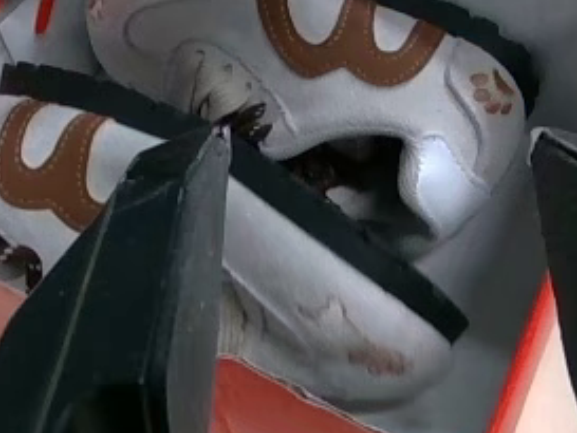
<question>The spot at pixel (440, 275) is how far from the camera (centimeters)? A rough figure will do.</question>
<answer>Somewhere near 25 centimeters.</answer>
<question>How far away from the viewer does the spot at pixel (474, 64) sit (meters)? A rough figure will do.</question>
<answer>Roughly 0.25 meters.</answer>
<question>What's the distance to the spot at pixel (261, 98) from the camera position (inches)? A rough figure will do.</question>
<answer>About 10 inches.</answer>
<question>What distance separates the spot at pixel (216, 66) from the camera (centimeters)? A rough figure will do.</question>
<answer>Depth: 27 centimeters.</answer>
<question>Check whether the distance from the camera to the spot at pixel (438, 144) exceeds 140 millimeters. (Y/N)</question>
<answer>Y</answer>
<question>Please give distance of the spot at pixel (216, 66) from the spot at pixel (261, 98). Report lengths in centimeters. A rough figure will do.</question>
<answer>Roughly 2 centimeters.</answer>
